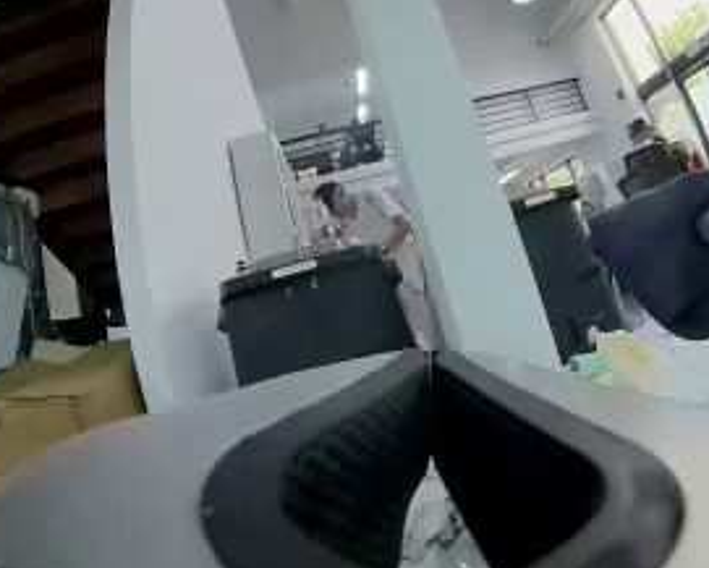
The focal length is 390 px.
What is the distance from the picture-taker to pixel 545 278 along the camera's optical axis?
1260mm

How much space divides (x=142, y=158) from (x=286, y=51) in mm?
4355

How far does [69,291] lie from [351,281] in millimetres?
2730

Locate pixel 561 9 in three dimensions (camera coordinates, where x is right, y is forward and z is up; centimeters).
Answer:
(337.4, 482.1, 439.4)

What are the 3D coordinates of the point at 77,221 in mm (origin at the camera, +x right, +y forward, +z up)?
(-1943, 2557, 325)

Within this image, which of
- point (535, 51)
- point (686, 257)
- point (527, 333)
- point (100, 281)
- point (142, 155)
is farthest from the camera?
point (535, 51)

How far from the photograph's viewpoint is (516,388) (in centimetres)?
8.8

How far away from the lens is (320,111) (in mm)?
5302

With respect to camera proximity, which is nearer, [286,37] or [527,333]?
[527,333]

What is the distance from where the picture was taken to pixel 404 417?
10.4 centimetres

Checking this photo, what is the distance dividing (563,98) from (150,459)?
711.3 centimetres

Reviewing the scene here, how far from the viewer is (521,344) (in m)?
0.877

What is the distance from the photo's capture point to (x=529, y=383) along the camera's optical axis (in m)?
0.089

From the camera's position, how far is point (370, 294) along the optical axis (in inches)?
48.53

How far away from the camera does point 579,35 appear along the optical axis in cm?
525.3

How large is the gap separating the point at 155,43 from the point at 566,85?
6.448 m

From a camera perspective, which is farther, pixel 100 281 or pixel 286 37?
pixel 286 37

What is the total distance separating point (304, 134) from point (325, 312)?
15.897 feet

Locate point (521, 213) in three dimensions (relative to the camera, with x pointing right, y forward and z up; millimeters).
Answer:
(562, 1243, 220)

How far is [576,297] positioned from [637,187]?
1641mm

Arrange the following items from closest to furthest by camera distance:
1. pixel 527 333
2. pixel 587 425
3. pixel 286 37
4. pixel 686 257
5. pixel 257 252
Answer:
pixel 587 425 < pixel 686 257 < pixel 527 333 < pixel 257 252 < pixel 286 37

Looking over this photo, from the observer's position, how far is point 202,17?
210.6 cm

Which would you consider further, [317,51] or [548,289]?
[317,51]
